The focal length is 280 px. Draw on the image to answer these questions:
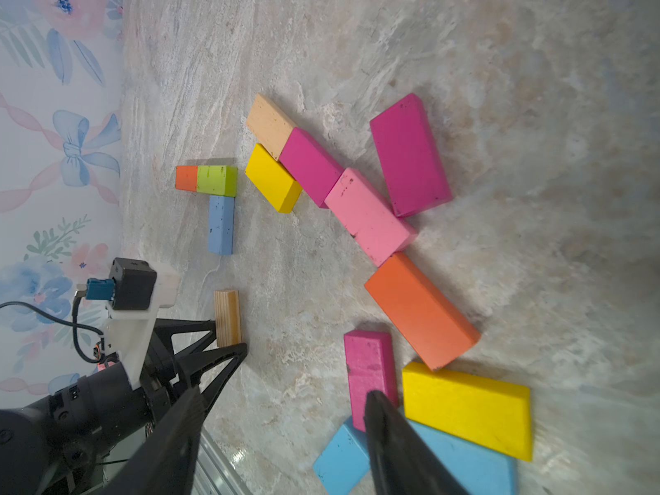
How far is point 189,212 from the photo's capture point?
357 mm

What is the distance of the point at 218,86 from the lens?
306mm

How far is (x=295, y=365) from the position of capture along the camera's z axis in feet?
0.818

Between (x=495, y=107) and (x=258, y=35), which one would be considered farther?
(x=258, y=35)

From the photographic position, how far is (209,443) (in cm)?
34.1

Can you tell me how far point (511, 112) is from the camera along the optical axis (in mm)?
157

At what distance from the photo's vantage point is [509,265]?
15.9 centimetres

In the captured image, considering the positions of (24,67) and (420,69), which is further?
(24,67)

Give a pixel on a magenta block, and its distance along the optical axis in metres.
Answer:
(368, 360), 0.190 metres

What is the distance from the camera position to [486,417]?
6.05 inches

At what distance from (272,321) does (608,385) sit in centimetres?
21.8

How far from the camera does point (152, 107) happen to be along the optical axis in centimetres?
41.5

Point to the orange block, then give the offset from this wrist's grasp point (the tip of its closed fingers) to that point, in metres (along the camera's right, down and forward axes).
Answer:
(185, 178), offset (-0.171, -0.132, 0.236)

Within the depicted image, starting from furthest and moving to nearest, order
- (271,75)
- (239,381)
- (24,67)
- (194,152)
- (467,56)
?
(24,67)
(194,152)
(239,381)
(271,75)
(467,56)

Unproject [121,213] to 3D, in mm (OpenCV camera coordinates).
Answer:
(-443, -68, 527)

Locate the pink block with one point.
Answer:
(369, 214)

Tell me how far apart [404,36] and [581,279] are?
0.161 m

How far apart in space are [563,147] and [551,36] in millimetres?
50

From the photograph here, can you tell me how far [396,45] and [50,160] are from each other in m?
0.673

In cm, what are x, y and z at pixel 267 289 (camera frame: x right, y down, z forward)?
(-6.4, 3.9, 27.0)
